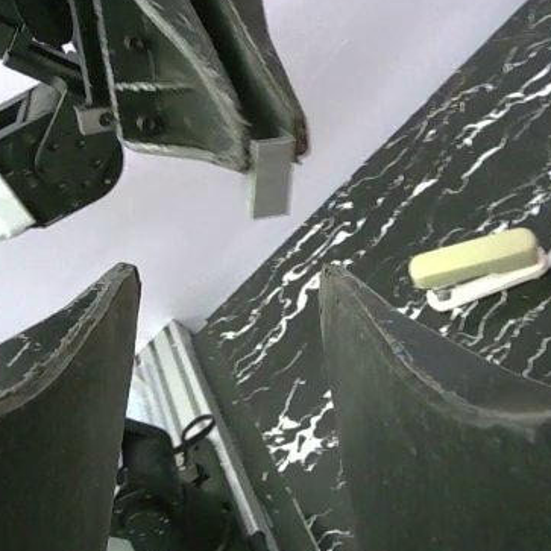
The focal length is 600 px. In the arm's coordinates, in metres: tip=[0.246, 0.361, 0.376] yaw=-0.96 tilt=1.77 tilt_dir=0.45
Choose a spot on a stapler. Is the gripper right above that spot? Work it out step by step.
Stapler: at (460, 273)
Spot straight below the gripper: below the picture
Error right in the picture ≈ -0.003 m
Error up in the picture ≈ 0.264 m
Picture right, in the arm's axes = (cos(yaw), sin(yaw)) = (cos(-0.96), sin(-0.96)) = (0.574, -0.819)
Picture up, in the arm's axes = (-sin(yaw), cos(yaw)) = (0.819, 0.574)
Move = error right * picture right + error up * picture up = -0.003 * (0.574, -0.819) + 0.264 * (0.819, 0.574) = (0.214, 0.154) m
Goal = tip + move = (0.246, 0.361) + (0.214, 0.154) = (0.460, 0.515) m
Distance to move = sqrt(0.214^2 + 0.154^2) = 0.264 m
Lined up (within 0.02 m)? 0.264 >= 0.02, so no
